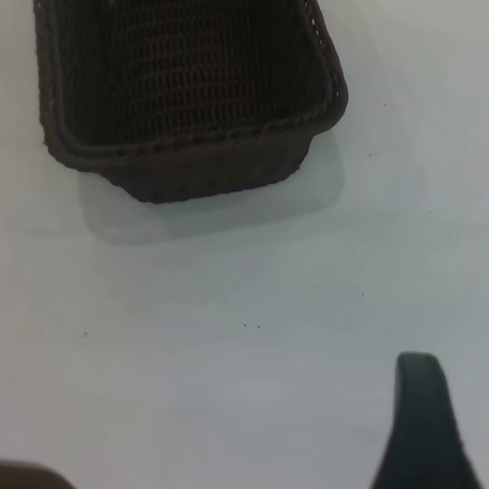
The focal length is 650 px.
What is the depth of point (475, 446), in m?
0.423
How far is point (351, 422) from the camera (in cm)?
42.7
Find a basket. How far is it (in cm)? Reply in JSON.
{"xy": [184, 77], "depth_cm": 54.5}
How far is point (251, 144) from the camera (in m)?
0.398
